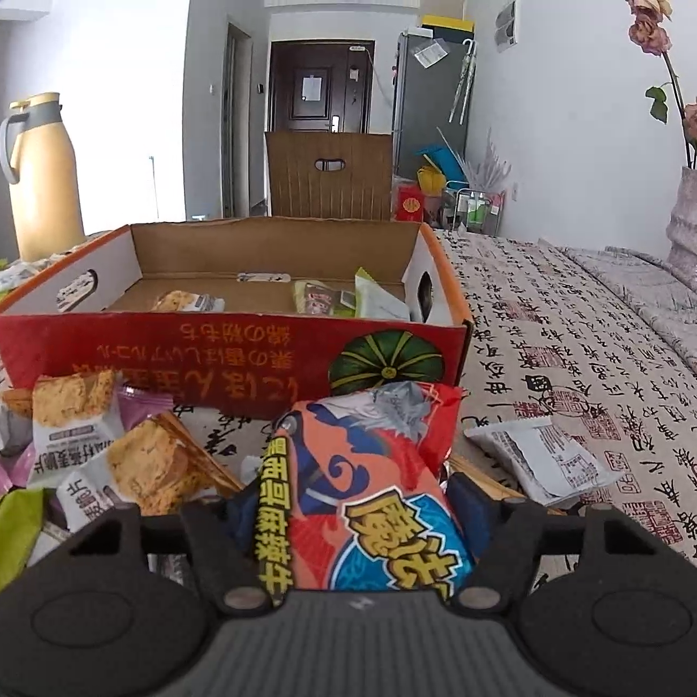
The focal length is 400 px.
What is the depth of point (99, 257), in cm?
32.4
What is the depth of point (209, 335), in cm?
19.2
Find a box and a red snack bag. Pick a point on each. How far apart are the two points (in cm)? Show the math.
Box: pixel (322, 175), depth ≈ 107.8 cm
Red snack bag: pixel (351, 502), depth ≈ 11.9 cm
Difference in the image plane ≈ 68.3 cm
Depth difference = 107.8 − 11.9 = 95.9 cm
Distance = √(difference in the image plane² + depth difference²) = √(68.3² + 95.9²) = 117.7 cm
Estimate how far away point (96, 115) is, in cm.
189.1
